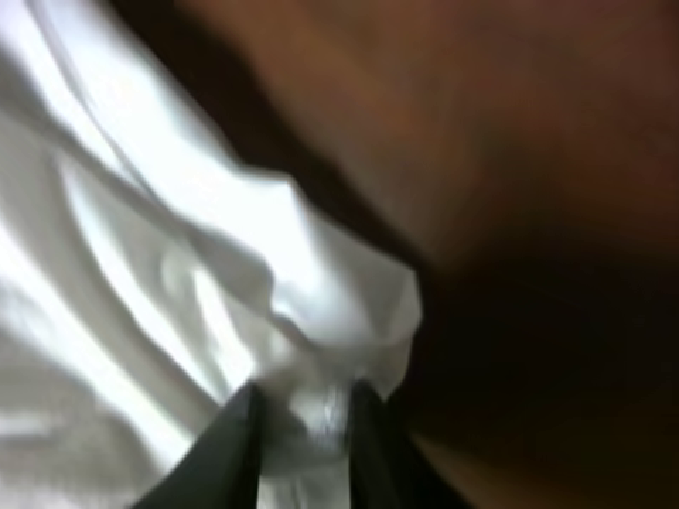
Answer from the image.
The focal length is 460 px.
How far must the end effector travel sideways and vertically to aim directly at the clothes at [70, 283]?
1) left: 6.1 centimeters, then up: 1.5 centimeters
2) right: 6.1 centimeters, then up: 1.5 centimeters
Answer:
1)
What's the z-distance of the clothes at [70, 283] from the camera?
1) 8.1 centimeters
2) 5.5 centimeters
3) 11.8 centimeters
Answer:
3)
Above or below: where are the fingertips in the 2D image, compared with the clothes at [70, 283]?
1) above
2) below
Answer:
2)
